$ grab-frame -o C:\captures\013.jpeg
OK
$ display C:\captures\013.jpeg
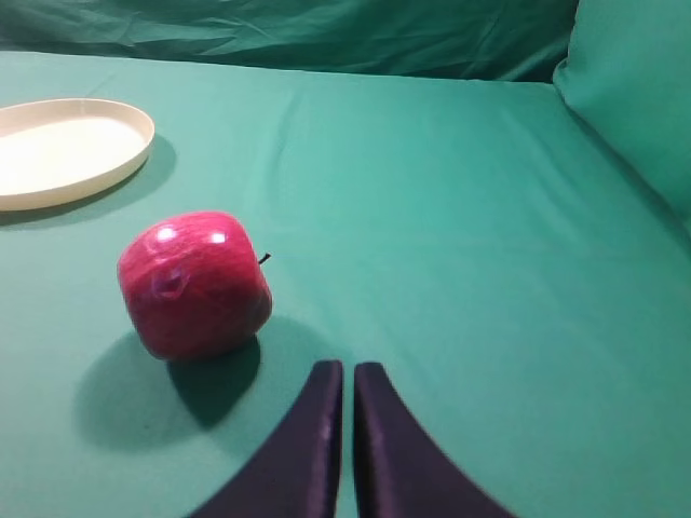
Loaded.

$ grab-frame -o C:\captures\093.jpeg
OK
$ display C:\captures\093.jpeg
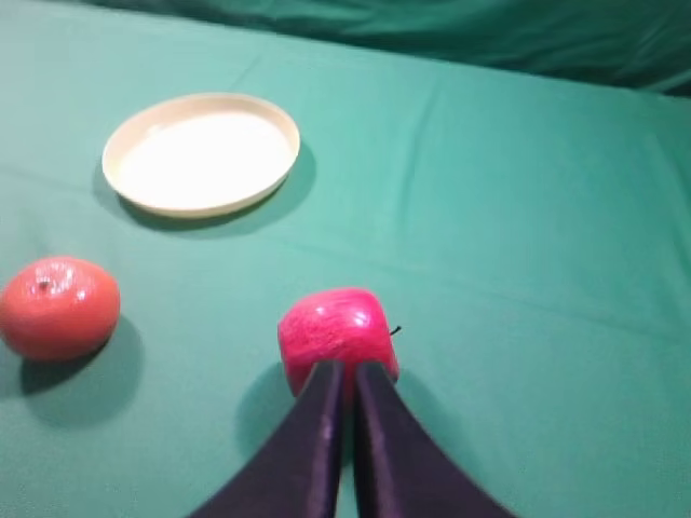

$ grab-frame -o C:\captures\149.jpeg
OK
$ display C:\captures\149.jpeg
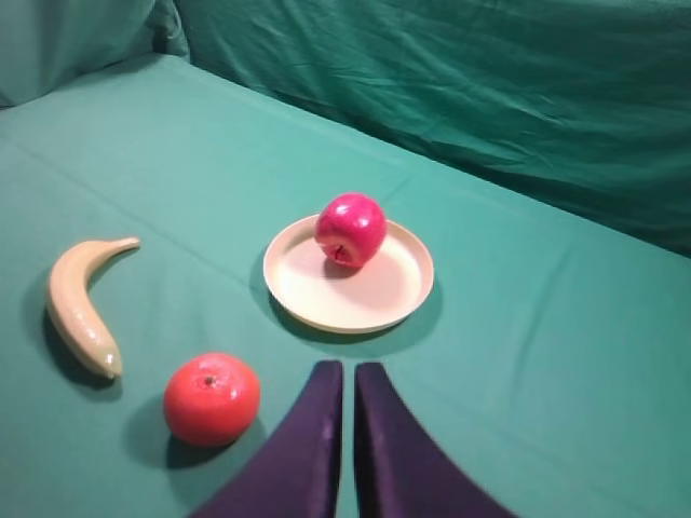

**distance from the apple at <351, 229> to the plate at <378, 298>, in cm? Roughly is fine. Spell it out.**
Eight centimetres.

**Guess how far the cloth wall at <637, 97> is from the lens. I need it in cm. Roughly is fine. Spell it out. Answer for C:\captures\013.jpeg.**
Forty-eight centimetres.

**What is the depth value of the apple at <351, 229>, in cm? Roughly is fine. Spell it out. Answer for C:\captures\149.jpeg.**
Fifty-one centimetres.

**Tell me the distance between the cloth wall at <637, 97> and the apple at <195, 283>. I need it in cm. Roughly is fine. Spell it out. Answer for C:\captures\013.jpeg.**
Forty-four centimetres.

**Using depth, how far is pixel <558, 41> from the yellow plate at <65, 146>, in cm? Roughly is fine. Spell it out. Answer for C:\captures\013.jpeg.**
Fifty-seven centimetres.

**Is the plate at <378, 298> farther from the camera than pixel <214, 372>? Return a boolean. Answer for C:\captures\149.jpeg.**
True

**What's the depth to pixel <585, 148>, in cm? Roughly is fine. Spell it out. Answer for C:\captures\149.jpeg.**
Sixty-three centimetres.

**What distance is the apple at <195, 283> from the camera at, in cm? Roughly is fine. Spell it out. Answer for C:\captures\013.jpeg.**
Twenty-five centimetres.

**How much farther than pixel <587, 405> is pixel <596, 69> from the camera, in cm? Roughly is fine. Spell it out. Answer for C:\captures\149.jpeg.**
Ten centimetres.

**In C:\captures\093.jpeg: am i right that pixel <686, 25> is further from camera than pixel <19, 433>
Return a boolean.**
True

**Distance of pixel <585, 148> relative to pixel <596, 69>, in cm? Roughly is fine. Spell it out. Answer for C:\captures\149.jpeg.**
Nine centimetres.

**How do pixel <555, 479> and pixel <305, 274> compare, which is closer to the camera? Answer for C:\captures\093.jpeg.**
Pixel <555, 479>.

